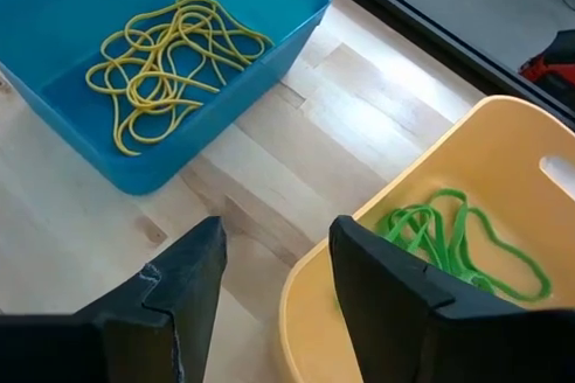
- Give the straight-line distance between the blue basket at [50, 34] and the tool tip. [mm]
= 212
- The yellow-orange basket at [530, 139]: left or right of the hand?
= right
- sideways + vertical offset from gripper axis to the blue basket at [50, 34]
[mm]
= left by 134 and up by 52
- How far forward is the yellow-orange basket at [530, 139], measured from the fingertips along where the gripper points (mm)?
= 117
